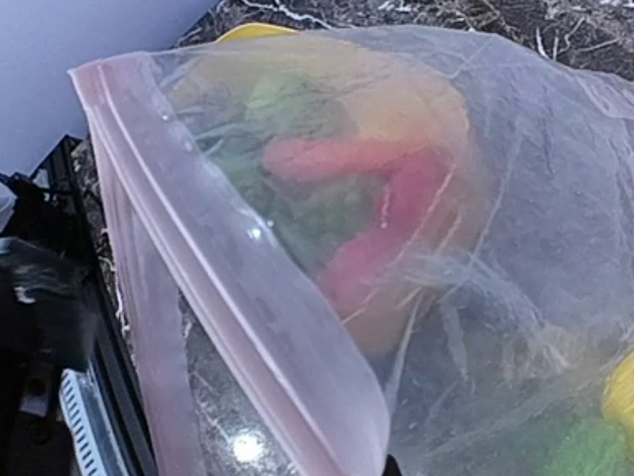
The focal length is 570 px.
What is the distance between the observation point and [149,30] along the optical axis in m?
0.807

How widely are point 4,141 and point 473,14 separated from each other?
2.368ft

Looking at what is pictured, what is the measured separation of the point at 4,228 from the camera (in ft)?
2.062

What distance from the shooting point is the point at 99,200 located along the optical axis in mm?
732

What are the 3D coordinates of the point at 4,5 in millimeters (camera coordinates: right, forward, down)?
(-452, 674, -316)

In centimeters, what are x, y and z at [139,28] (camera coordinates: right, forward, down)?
(-27.7, 79.8, -31.3)

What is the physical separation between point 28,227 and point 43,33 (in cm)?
28.9

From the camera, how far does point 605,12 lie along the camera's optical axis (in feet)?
1.463

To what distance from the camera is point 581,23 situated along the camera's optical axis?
0.456 metres

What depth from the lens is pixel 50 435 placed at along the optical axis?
15.5 cm

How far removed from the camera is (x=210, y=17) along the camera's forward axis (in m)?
0.778

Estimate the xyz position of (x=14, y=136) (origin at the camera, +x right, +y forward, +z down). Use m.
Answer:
(-0.487, 0.809, -0.152)

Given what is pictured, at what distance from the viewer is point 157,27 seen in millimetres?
810

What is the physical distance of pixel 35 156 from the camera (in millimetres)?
851
